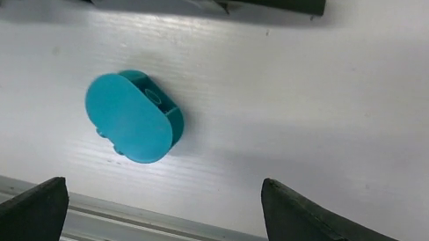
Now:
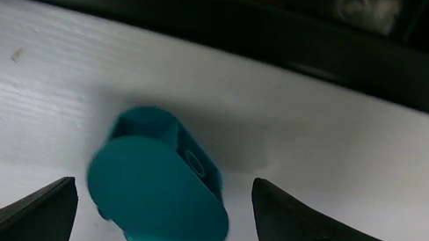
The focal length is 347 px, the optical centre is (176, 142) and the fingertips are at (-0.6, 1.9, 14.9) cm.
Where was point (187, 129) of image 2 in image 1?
[154, 81]
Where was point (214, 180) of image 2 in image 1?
[169, 109]
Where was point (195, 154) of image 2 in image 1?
[156, 93]
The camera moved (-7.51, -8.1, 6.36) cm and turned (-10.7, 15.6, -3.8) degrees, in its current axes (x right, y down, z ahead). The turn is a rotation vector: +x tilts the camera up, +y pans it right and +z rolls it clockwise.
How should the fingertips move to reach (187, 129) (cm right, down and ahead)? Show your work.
In image 1: (154, 81)
Lens distortion: small
Corrected for the turn = (154, 81) rotated by (10.7, -15.6, 3.8) degrees = (58, 0)
Shift in x = 58 − 187 = -129 px
Pixels from centre = 58 − 176 = -118 px
Depth = (focal length × move right − pixels from centre × move ahead) ÷ shift = (347 × (-7.51) − (-118) × 6.36) ÷ (-129) = (-2605.97 − (-750.48)) ÷ (-129) = -1855.49 ÷ (-129) = 14.4 cm
Right of the camera = (x − centre x) × depth ÷ focal length = (187 − 176) × 14.4 ÷ 347 = 0.5 cm
Down from the camera = (y − centre y) × depth ÷ focal length = (129 − 142) × 14.4 ÷ 347 = -0.5 cm
Offset = (right, down, depth) − fingertips = (0.5, -0.5, 14.4) − (-0.6, 1.9, 14.9) = (1.1, -2.4, -0.5) cm
Would closing now pinch that exact spot? no
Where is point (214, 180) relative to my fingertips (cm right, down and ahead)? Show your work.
In image 1: (169, 109)
Lens distortion: small
Corrected for the turn = (169, 109) rotated by (10.7, -15.6, 3.8) degrees = (74, 34)
Shift in y = 34 − 180 = -146 px
Pixels from centre = 34 − 142 = -108 px
Depth = (focal length × move down − pixels from centre × move ahead) ÷ shift = (347 × (-8.1) − (-108) × 6.36) ÷ (-146) = (-2810.7 − (-686.88)) ÷ (-146) = -2123.82 ÷ (-146) = 14.5 cm
Right of the camera = (x − centre x) × depth ÷ focal length = (214 − 176) × 14.5 ÷ 347 = 1.6 cm
Down from the camera = (y − centre y) × depth ÷ focal length = (180 − 142) × 14.5 ÷ 347 = 1.6 cm
Offset = (right, down, depth) − fingertips = (1.6, 1.6, 14.5) − (-0.6, 1.9, 14.9) = (2.2, -0.3, -0.4) cm
Would closing now pinch that exact spot? maybe
